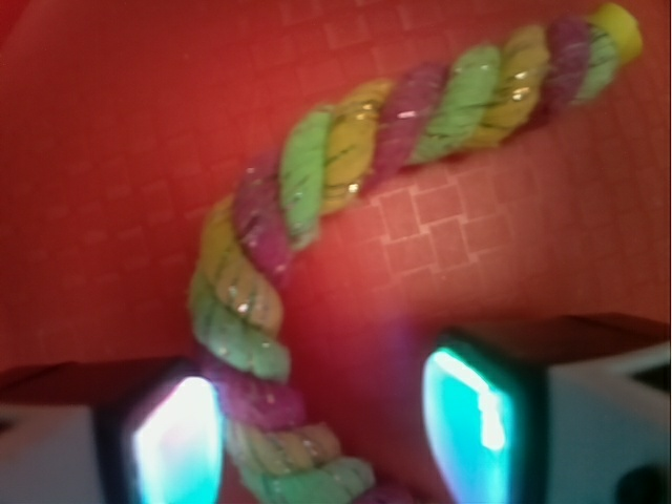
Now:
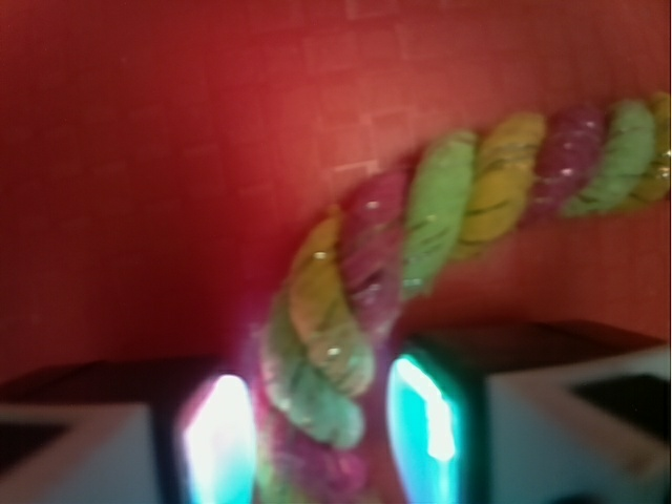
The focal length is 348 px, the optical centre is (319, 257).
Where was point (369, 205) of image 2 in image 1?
moved
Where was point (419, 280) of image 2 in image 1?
moved
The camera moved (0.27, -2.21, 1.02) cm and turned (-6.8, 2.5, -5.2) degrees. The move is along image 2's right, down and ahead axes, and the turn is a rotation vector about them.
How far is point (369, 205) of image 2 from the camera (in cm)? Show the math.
Match in image 1: it moved, so can't triangulate
Depth ≈ 5.1 cm
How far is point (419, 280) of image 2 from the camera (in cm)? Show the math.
Match in image 1: it moved, so can't triangulate
Depth ≈ 5.2 cm
